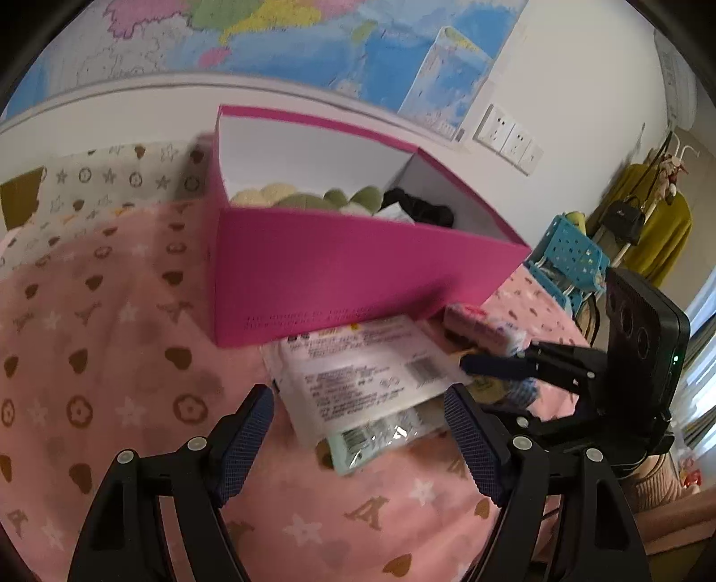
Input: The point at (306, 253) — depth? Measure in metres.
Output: About 0.133 metres.
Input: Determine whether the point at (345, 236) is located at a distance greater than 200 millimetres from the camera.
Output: no
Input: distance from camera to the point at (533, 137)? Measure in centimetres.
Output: About 44.0 centimetres from the camera.
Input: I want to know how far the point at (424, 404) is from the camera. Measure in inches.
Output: It's roughly 6.9 inches from the lens.
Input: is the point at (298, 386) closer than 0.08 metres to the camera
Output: no
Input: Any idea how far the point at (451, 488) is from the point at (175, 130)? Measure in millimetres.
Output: They're about 459 millimetres apart.
